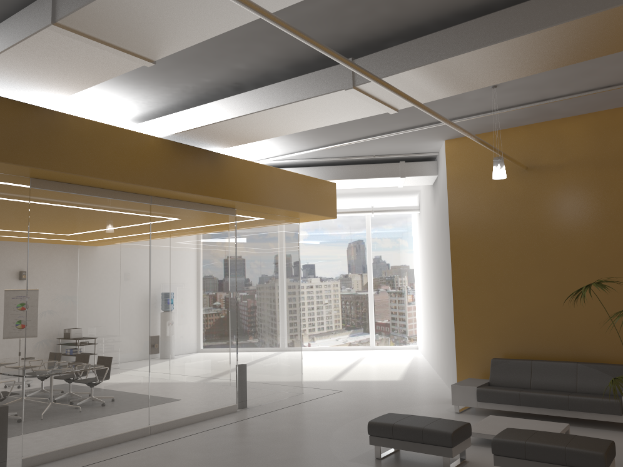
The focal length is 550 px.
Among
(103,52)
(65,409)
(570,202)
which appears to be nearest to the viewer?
(103,52)

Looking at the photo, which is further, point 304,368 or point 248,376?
point 304,368

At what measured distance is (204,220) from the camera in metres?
8.65

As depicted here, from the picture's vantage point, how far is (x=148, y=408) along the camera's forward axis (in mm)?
7541

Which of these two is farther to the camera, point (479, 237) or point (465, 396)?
point (479, 237)

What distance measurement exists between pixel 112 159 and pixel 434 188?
6980mm

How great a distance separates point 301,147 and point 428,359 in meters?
7.16

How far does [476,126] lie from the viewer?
9077mm

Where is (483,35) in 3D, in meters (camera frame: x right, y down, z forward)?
(1.57, -1.80, 5.03)

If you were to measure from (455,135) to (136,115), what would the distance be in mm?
5255

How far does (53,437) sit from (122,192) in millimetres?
3128

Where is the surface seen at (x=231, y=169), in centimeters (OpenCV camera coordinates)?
(-123, -98, 850)

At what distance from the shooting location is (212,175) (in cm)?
818

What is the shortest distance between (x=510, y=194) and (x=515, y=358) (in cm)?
265

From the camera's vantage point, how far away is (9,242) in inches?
245

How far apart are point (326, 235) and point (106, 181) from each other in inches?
459

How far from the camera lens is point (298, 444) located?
686 centimetres

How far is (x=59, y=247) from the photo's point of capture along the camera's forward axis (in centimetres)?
670

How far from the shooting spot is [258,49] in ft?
19.7

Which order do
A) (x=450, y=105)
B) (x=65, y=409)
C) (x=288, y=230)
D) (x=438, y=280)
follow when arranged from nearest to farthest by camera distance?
(x=65, y=409), (x=450, y=105), (x=288, y=230), (x=438, y=280)

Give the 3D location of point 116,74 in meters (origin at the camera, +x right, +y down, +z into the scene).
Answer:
(-1.97, -1.60, 5.60)

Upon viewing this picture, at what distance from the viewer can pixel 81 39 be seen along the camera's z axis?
4.78m

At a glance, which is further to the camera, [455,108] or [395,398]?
[395,398]
